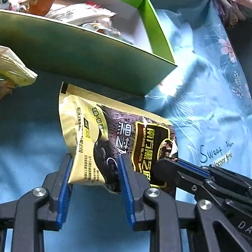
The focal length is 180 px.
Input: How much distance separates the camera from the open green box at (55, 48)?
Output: Approximately 15.0 cm.
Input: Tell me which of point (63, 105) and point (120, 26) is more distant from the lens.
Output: Point (120, 26).
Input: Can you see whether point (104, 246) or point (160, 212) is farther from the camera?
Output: Point (104, 246).
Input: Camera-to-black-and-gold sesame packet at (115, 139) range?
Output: Approximately 13.2 cm.
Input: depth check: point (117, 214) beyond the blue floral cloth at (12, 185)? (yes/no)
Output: Yes.
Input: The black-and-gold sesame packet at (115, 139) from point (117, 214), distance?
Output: Approximately 7.9 cm.
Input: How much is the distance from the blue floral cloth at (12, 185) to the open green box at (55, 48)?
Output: Approximately 13.5 cm.
